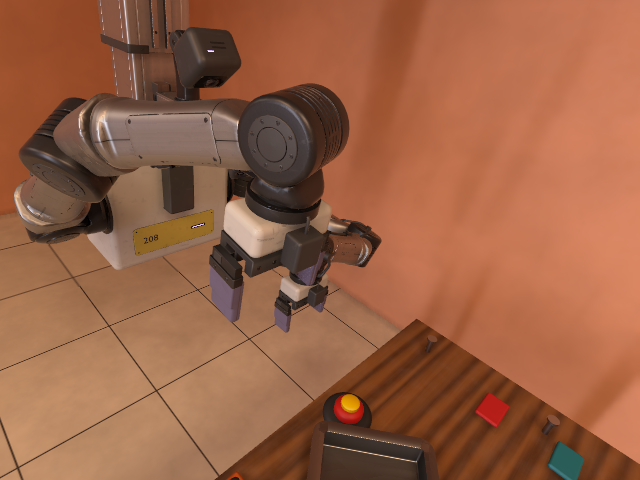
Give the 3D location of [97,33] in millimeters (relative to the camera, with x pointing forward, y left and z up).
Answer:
(2865, 1642, 1524)

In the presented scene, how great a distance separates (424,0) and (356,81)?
0.522m

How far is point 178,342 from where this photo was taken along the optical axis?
84.07 inches

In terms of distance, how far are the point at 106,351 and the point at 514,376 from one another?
212.7cm

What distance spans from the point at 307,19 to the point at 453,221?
57.47 inches

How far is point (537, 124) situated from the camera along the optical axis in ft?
5.337

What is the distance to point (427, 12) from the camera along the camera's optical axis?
1.808 metres

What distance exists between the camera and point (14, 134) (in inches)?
109.40

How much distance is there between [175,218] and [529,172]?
1.499 metres

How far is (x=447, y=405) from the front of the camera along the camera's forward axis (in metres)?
0.997

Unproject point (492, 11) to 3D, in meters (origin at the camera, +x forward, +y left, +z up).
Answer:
(1.624, -0.722, 0.956)

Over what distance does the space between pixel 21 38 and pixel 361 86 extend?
2.300 meters

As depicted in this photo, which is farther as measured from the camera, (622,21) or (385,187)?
(385,187)

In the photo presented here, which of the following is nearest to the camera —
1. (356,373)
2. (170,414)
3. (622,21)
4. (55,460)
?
(356,373)

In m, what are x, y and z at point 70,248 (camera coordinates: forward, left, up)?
(2.714, 1.745, -0.059)

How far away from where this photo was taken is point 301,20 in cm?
233.1

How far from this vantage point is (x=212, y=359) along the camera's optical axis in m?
2.070

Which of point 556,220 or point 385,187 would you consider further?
point 385,187

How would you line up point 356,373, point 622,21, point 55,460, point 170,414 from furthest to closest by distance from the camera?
point 170,414, point 55,460, point 622,21, point 356,373

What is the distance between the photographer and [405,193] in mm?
2168

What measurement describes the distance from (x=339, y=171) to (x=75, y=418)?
6.116 ft

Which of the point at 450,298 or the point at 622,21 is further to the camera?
the point at 450,298

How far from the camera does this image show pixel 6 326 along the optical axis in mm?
2061
